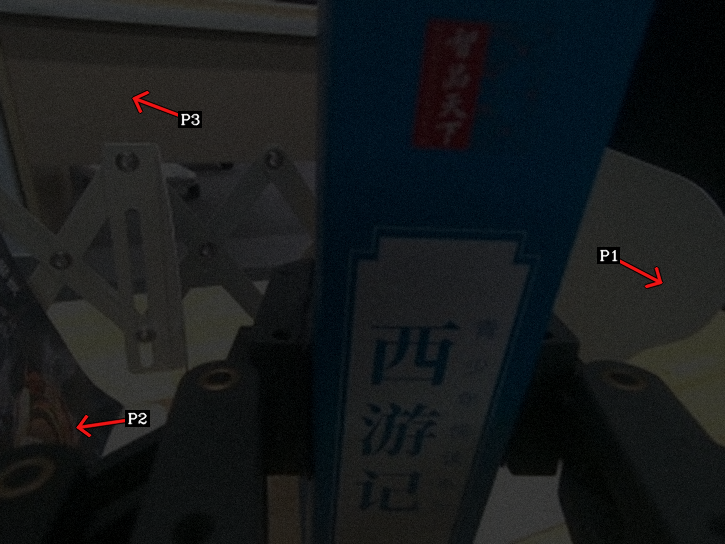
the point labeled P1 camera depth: 224 mm
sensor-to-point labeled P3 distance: 1237 mm
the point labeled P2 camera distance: 232 mm
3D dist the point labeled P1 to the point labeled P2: 280 mm
